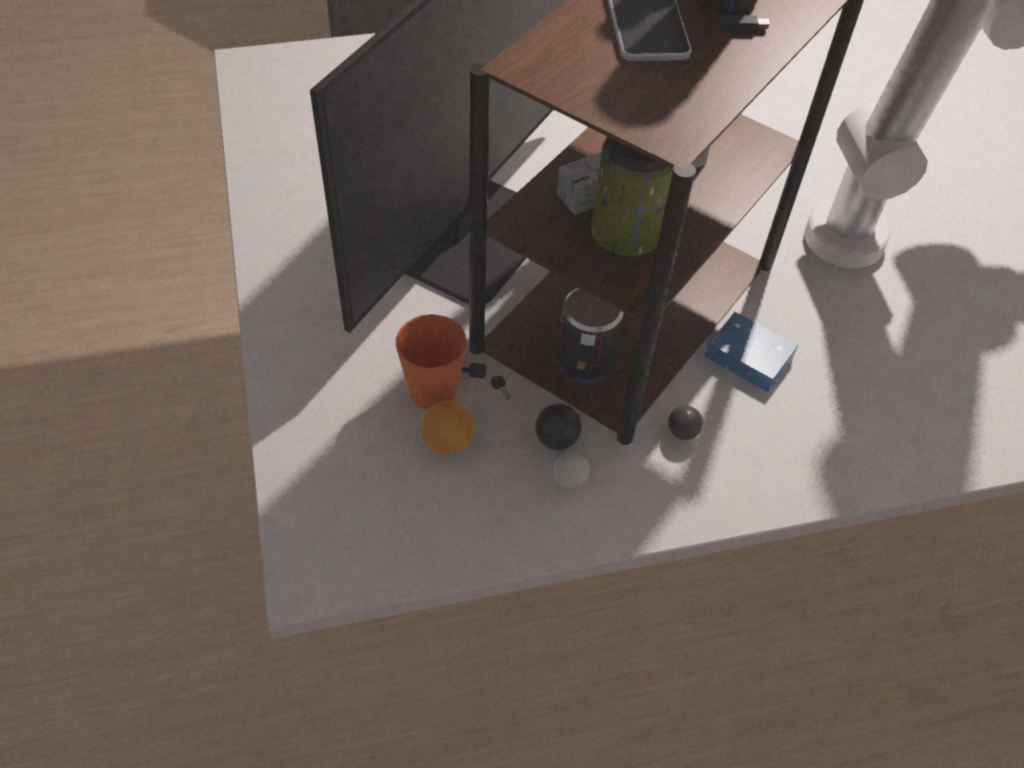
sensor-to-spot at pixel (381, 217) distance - 1.20 m
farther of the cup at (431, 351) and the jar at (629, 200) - the cup
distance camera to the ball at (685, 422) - 1.25 m
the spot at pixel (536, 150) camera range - 1.59 m
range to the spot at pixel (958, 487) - 1.25 m
